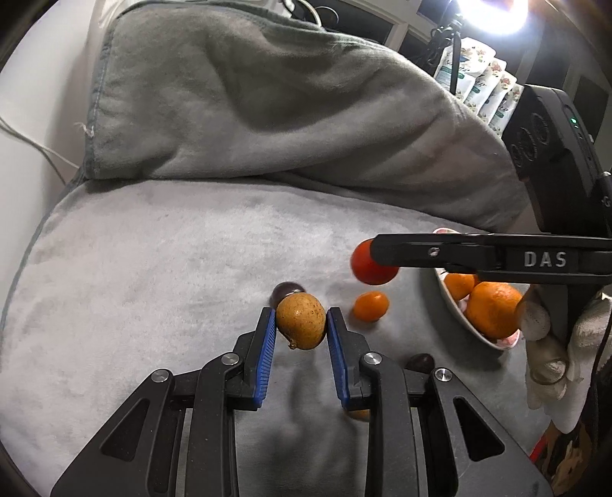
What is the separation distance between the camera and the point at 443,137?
0.800 feet

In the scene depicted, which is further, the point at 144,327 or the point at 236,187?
the point at 236,187

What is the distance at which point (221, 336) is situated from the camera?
138mm

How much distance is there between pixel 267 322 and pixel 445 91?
333 mm

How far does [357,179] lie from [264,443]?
0.295 m

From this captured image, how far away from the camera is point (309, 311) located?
11.2 centimetres

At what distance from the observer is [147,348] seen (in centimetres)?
11.3

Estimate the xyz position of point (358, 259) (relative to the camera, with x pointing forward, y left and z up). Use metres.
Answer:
(0.146, -0.036, -0.003)

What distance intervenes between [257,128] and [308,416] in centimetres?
25.6

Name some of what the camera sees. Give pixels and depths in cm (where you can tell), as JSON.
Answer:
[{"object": "dark round fruit", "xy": [285, 292]}, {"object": "plate", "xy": [497, 345]}, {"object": "speckled brown fruit", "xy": [300, 320], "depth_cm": 10.9}, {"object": "small orange", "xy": [370, 304], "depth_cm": 17.1}]

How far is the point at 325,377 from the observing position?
14.0 centimetres

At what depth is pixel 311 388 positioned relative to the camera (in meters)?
0.132

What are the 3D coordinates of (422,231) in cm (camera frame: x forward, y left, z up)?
(30.4, -17.4, 3.2)

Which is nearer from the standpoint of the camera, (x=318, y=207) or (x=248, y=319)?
(x=248, y=319)

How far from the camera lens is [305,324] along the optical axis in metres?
0.109

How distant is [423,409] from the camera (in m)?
0.063

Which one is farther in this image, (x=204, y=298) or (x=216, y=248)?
(x=216, y=248)

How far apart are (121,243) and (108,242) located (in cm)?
1.3
